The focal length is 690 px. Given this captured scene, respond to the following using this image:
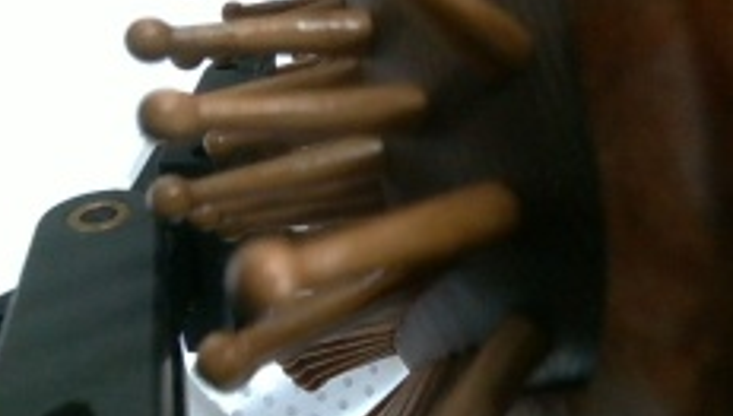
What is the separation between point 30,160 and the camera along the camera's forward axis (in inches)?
8.76

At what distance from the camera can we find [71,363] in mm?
64

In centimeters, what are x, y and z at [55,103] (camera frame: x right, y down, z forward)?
(-10.8, -3.6, 23.7)

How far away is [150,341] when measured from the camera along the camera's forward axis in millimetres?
68

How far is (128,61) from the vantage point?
0.859ft

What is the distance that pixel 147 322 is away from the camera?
70mm

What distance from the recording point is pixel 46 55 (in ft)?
0.804

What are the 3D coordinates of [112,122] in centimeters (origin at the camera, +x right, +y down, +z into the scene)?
(-9.0, -3.1, 24.4)

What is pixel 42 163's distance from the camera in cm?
22.5

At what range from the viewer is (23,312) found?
0.071 m

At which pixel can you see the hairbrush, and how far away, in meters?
(715,157), 0.048 meters
